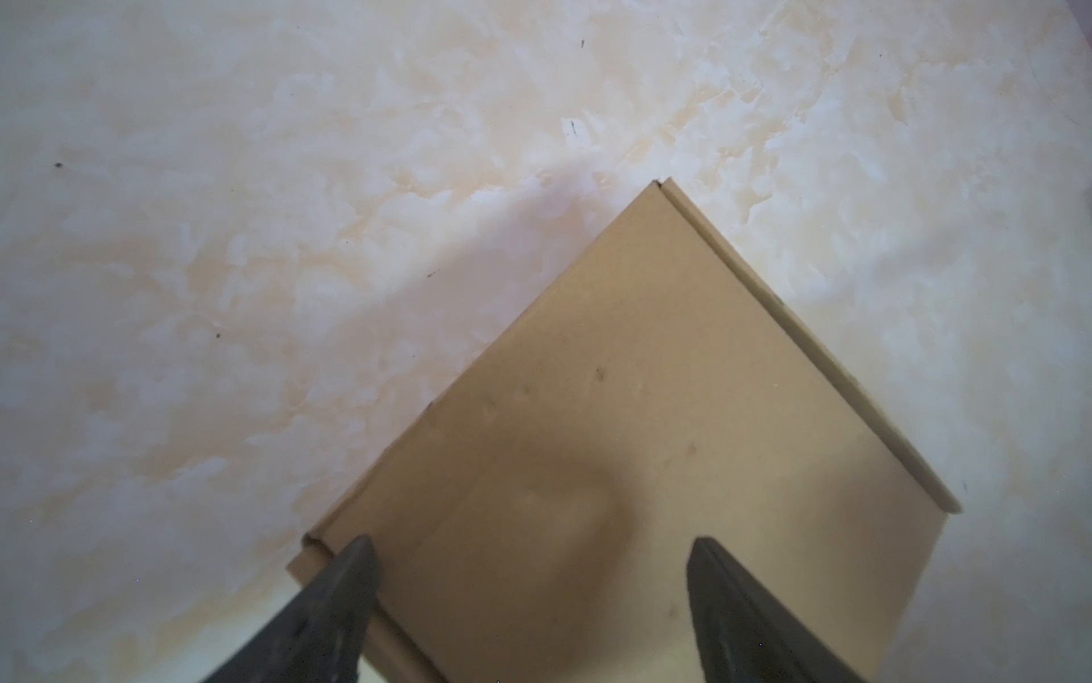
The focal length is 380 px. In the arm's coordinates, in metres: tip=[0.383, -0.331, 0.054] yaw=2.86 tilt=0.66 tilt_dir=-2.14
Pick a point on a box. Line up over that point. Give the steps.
Box: at (650, 443)
Going straight down, the gripper lands at: (520, 547)
Error right in the picture ≈ 0.040 m
Error up in the picture ≈ 0.025 m
Picture right, in the arm's axes = (cos(yaw), sin(yaw)) = (cos(2.86), sin(2.86)) = (-0.961, 0.278)
Picture up, in the arm's axes = (-sin(yaw), cos(yaw)) = (-0.278, -0.961)
Move = error right × picture right + error up × picture up = 0.040 × (-0.961, 0.278) + 0.025 × (-0.278, -0.961) = (-0.045, -0.013) m
New position = tip + move = (0.383, -0.331) + (-0.045, -0.013) = (0.338, -0.344) m
Length of the move = √((-0.045)² + (-0.013)²) = 0.047 m
Lined up to begin with (within 0.02 m)? 0.047 ≥ 0.02, so no
